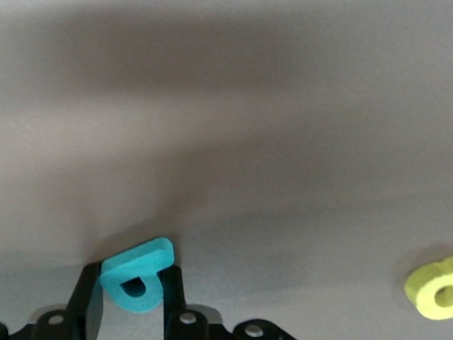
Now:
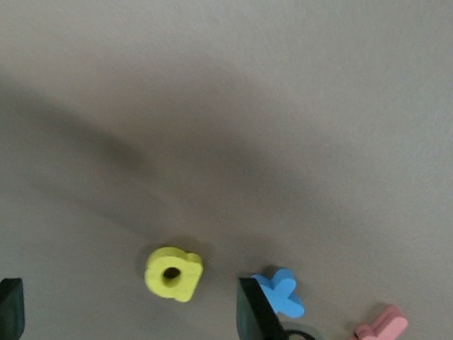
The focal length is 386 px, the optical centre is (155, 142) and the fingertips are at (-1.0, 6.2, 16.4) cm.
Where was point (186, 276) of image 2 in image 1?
out of view
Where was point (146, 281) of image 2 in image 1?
[424, 314]
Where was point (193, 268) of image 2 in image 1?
out of view
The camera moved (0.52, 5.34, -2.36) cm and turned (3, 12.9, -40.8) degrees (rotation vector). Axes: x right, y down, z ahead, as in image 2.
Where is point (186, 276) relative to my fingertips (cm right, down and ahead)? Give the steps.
Same point in image 1: out of view, so can't triangulate
Depth by eye ≈ 18.7 cm
Right of the camera = (x - centre x) · depth / focal length = (186 - 155) · 18.7 / 386 = 1.5 cm
Down from the camera = (y - centre y) · depth / focal length = (276 - 142) · 18.7 / 386 = 6.5 cm
Offset = (right, down, depth) - fingertips = (1.5, 6.5, 18.7) - (-1.0, 6.2, 16.4) = (2.5, 0.3, 2.3) cm
Between the fingers? no
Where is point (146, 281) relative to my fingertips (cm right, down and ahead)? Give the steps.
Same point in image 1: (424, 314)
Lens distortion: small
Corrected for the turn = (424, 314) rotated by (-3, -12.9, 40.8) degrees = (156, 423)
Disparity in y = 423 - 281 = 142 px
Pixels from centre = 423 - 142 = 281 px
Depth = (focal length · move down - pixels from centre · move ahead) / disparity = (386 · 5.34 - 281 · (-2.36)) / 142 = (2061.24 - (-663.16)) / 142 = 2724.4 / 142 = 19.2 cm
Right of the camera = (x - centre x) · depth / focal length = (146 - 155) · 19.2 / 386 = -0.4 cm
Down from the camera = (y - centre y) · depth / focal length = (281 - 142) · 19.2 / 386 = 6.9 cm
Offset = (right, down, depth) - fingertips = (-0.4, 6.9, 19.2) - (-1.0, 6.2, 16.4) = (0.6, 0.7, 2.8) cm
Between the fingers? no
